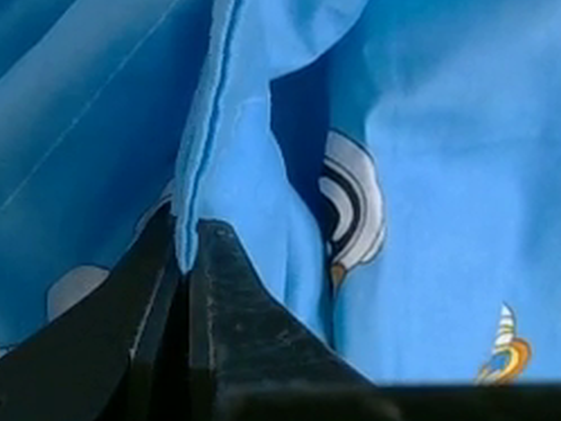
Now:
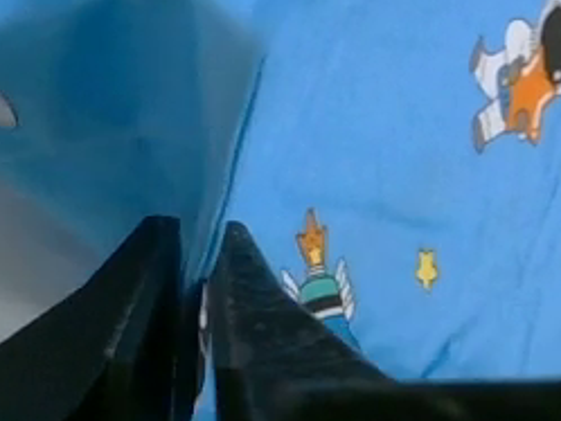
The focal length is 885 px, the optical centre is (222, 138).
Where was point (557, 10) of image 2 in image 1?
out of view
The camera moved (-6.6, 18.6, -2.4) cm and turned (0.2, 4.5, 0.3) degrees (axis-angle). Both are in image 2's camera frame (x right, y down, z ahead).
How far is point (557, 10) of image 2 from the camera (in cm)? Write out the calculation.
Same point in image 1: out of view, so can't triangulate
Depth ≈ 30.3 cm
